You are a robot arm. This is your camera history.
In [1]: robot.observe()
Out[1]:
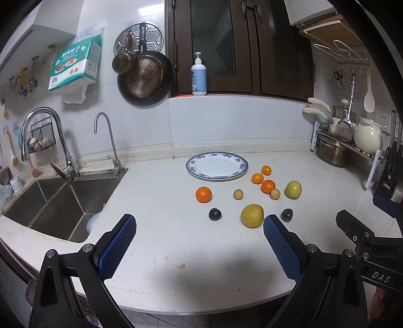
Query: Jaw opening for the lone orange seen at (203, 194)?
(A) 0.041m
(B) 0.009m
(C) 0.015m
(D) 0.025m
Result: A
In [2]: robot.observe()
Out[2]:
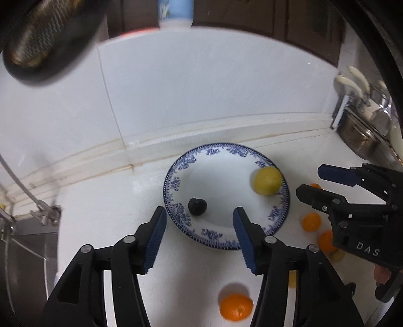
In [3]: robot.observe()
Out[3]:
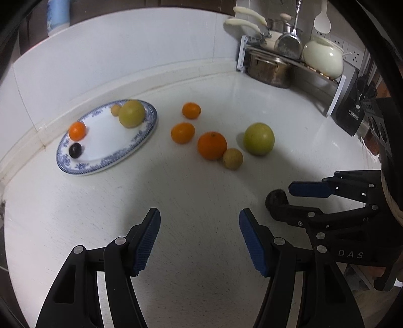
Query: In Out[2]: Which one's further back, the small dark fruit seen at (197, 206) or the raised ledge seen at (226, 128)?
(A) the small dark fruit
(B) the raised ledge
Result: B
